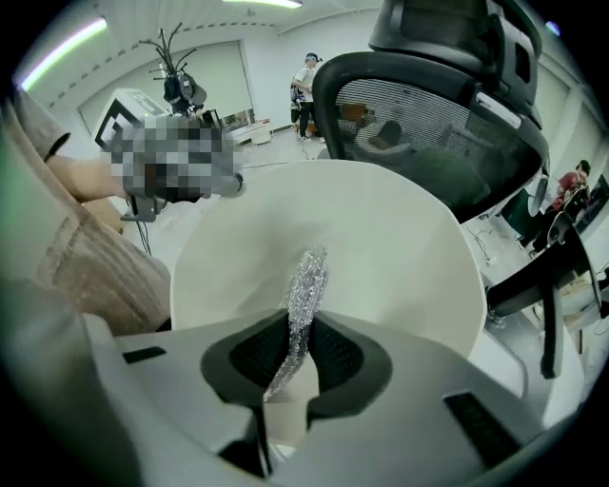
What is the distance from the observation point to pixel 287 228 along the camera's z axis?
0.733ft

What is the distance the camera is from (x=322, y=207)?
0.225m

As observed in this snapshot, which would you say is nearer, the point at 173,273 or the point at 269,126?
the point at 173,273

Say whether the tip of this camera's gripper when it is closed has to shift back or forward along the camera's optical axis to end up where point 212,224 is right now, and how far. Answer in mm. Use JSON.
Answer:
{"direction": "forward", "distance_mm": 63}

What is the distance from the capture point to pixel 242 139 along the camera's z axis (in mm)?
2764

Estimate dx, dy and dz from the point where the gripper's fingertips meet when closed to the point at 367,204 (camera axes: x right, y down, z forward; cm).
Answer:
(10.4, -10.6, 9.4)

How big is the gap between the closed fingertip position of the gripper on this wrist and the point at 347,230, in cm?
15.1

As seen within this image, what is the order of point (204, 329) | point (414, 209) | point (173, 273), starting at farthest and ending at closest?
point (414, 209)
point (173, 273)
point (204, 329)

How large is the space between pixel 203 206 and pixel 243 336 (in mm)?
2234

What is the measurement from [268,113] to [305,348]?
4401mm

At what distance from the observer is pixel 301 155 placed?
2288 millimetres

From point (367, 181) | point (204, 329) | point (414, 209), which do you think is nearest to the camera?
point (204, 329)

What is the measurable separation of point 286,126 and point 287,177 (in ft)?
14.312

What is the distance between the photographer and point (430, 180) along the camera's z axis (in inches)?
10.22

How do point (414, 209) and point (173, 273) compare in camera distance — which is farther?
point (414, 209)

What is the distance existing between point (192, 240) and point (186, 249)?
14 millimetres

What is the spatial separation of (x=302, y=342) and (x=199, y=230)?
6.65 inches

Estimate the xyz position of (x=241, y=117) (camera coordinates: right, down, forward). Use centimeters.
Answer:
(-150.0, -296.7, 269.6)

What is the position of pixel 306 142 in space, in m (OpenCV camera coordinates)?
(0.076, -1.990, 2.601)

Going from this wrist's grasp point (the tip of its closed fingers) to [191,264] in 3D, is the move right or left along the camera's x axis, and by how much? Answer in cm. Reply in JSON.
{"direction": "left", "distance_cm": 12.4}

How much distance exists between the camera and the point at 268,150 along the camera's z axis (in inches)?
101.00

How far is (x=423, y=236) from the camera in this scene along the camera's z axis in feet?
0.483

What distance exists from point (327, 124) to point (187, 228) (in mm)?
2048

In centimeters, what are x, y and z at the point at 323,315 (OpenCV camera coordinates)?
(1.4, 5.3, 9.4)

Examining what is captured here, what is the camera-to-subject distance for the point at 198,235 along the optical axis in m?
0.156

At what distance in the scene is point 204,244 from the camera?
0.523ft

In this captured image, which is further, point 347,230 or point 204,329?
point 347,230
